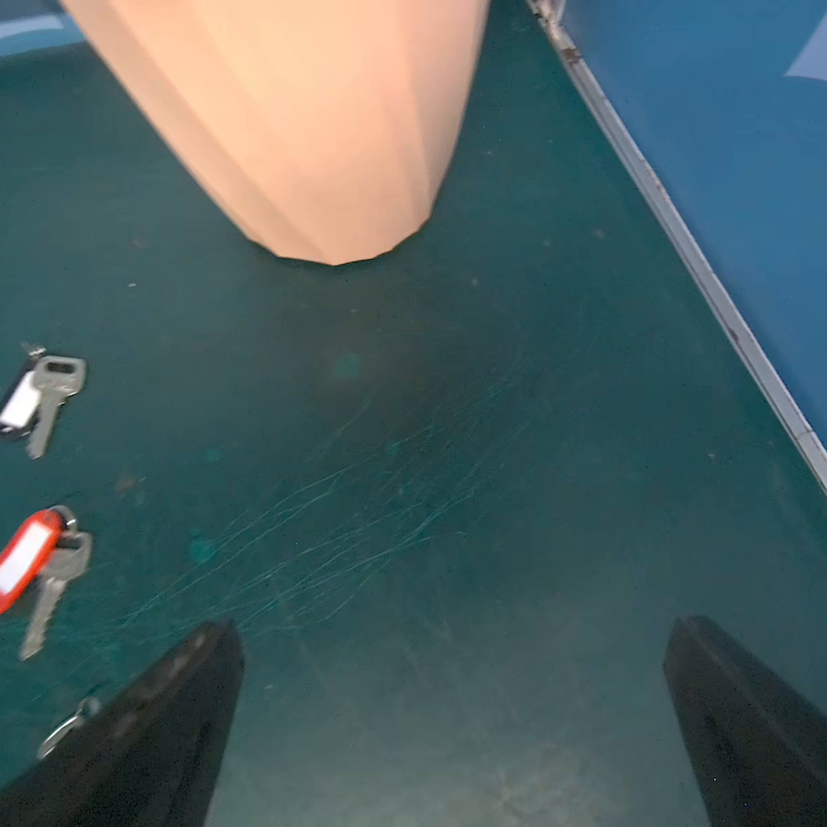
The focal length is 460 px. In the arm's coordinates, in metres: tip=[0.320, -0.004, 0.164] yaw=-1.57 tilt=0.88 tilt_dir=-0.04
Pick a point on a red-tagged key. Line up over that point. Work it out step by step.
Red-tagged key: at (21, 565)
Where the gripper would land: (440, 635)
Offset right in the picture ≈ -0.211 m
Offset up in the picture ≈ 0.027 m
Picture right, in the arm's axes = (cos(yaw), sin(yaw)) = (cos(-1.57), sin(-1.57)) = (0.001, -1.000)
Picture up, in the arm's axes = (-sin(yaw), cos(yaw)) = (1.000, 0.001)
Move = offset right × picture right + offset up × picture up = -0.211 × (0.001, -1.000) + 0.027 × (1.000, 0.001) = (0.027, 0.211) m
Goal = tip + move = (0.320, -0.004) + (0.027, 0.211) = (0.347, 0.207) m
Length of the move = √(0.027² + 0.211²) = 0.213 m
Already lined up (within 0.02 m)? 0.213 ≥ 0.02, so no
